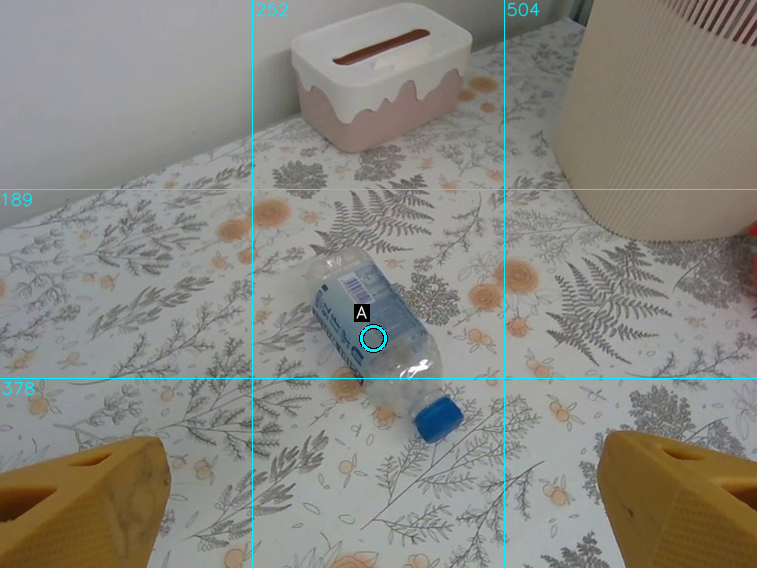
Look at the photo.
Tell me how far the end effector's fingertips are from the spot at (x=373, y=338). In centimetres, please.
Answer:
24.0 centimeters
